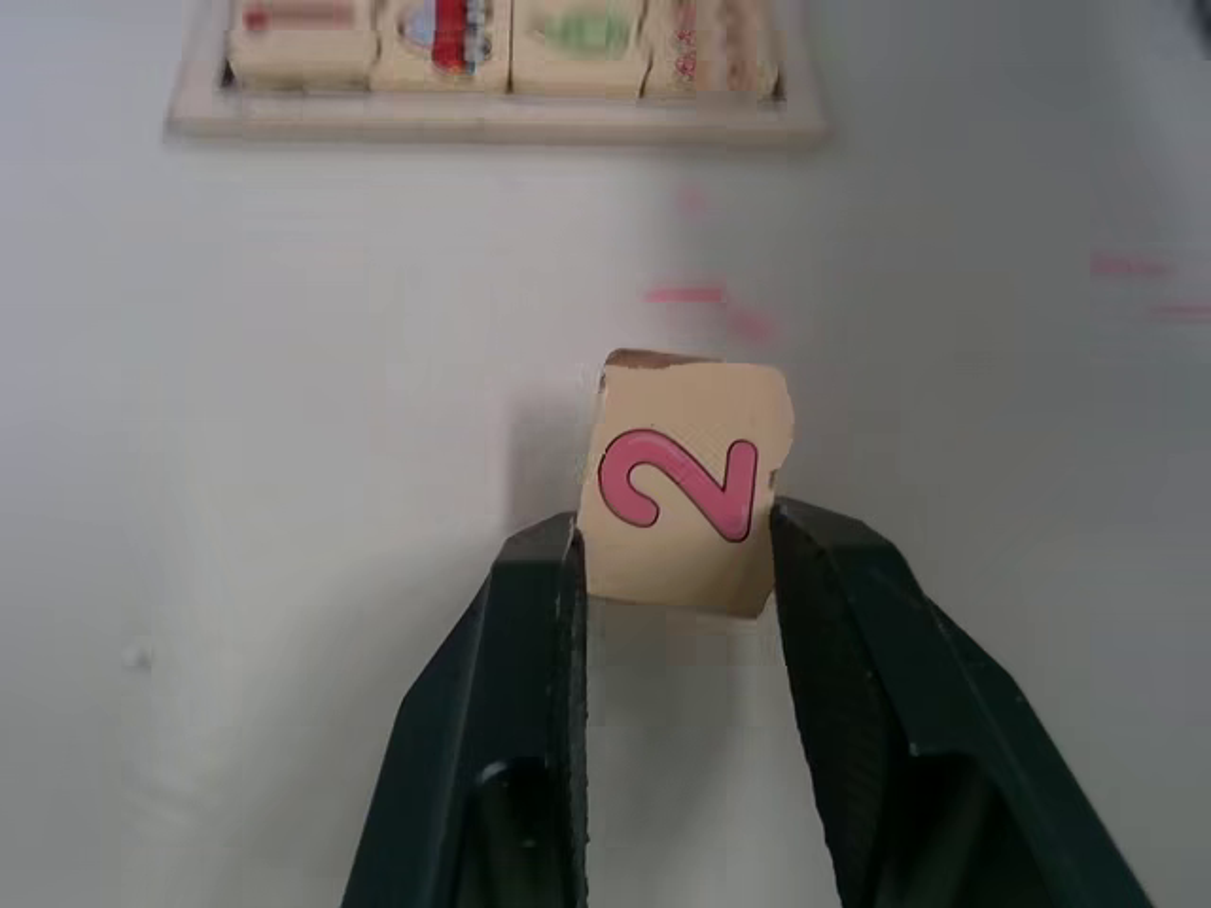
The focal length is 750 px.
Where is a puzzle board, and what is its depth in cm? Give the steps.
Pixel: (439, 70)
Edges: (180, 72), (810, 72)
Apparent span = 810 - 180 = 630 px
True span ≈ 13.0 cm
Distance = focal length × true span / apparent span = 750 × 13.0 / 630 = 15.5 cm
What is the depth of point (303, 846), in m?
0.090
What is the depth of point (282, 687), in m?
0.098
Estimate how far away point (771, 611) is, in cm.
10.7
